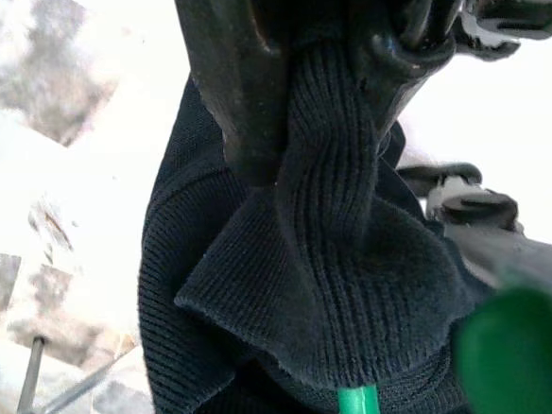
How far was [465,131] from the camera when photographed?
0.657 meters

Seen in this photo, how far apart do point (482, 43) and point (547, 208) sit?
0.332 metres

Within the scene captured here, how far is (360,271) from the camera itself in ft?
0.187

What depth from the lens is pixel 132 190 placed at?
816mm

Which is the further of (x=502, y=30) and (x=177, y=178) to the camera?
(x=502, y=30)

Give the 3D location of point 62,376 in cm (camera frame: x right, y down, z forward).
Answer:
(-57.6, 45.9, 100.2)

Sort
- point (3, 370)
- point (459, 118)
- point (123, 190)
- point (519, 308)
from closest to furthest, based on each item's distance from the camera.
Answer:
1. point (519, 308)
2. point (459, 118)
3. point (123, 190)
4. point (3, 370)

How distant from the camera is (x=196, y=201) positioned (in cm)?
9.4

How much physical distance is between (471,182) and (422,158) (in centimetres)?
9.2

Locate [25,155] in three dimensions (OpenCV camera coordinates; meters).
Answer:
(-0.552, -0.113, 0.821)

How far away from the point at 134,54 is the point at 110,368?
653 millimetres

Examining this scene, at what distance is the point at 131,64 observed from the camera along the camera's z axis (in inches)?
28.83

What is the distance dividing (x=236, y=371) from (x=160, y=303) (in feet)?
0.076

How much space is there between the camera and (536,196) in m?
0.680

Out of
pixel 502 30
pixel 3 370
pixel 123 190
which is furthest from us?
pixel 3 370

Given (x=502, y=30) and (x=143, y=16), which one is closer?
(x=502, y=30)

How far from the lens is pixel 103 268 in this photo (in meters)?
0.886

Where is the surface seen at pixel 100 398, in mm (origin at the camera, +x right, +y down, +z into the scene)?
(-477, 521, 1010)

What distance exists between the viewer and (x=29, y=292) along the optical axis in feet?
3.061

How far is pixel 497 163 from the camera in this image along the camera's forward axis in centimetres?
66.9

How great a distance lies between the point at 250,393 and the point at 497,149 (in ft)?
2.325

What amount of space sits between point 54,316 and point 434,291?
109.5cm
